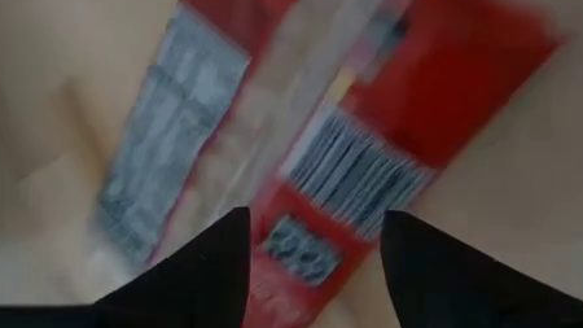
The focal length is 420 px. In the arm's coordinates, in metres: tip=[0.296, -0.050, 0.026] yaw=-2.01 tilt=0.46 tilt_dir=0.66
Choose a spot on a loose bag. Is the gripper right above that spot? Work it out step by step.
Loose bag: pixel (359, 114)
Where the gripper would land: (345, 209)
Offset right in the image ≈ 0.004 m
Offset up in the image ≈ 0.029 m
Image right, in the arm's axes = (cos(yaw), sin(yaw)) = (cos(-2.01), sin(-2.01)) = (-0.425, -0.905)
Image up, in the arm's axes = (-sin(yaw), cos(yaw)) = (0.905, -0.425)
Move = offset right · image right + offset up · image up = 0.004 · (-0.425, -0.905) + 0.029 · (0.905, -0.425) = (0.025, -0.016) m
Goal = tip + move = (0.296, -0.050) + (0.025, -0.016) = (0.321, -0.066) m
Length of the move = √(0.025² + (-0.016)²) = 0.030 m
Lined up (within 0.02 m)? 0.030 ≥ 0.02, so no
